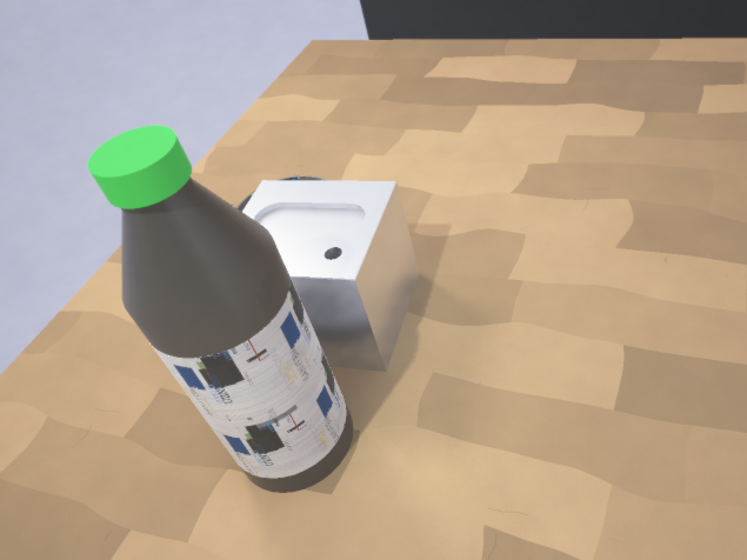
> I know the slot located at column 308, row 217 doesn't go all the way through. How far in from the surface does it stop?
4 mm
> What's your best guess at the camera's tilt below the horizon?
43°
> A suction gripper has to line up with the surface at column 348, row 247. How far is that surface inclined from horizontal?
1°
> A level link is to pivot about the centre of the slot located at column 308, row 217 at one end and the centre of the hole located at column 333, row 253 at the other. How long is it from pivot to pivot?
37 mm
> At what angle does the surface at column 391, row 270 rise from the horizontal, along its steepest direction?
90°
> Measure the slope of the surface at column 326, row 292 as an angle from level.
90°
